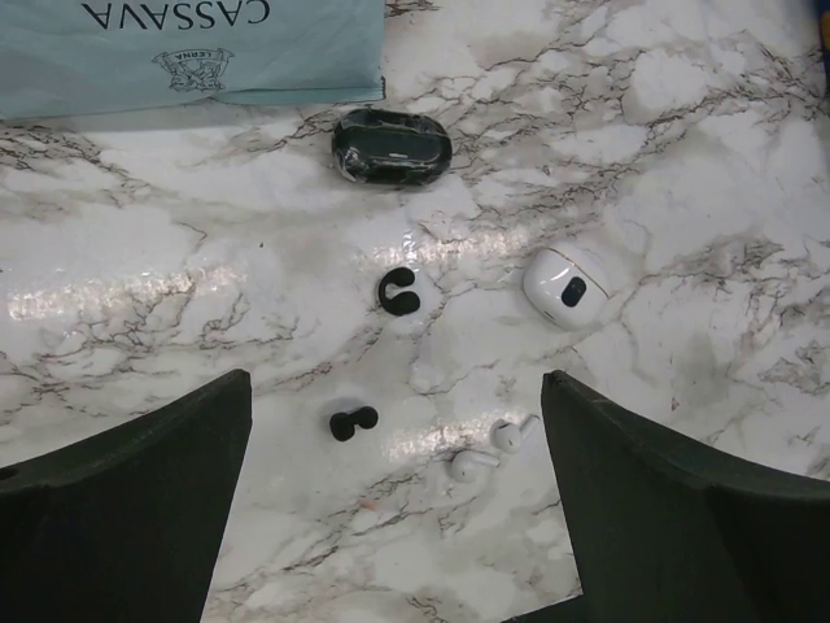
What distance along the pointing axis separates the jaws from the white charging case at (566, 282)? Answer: 12.6 centimeters
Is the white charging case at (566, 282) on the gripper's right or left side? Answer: right
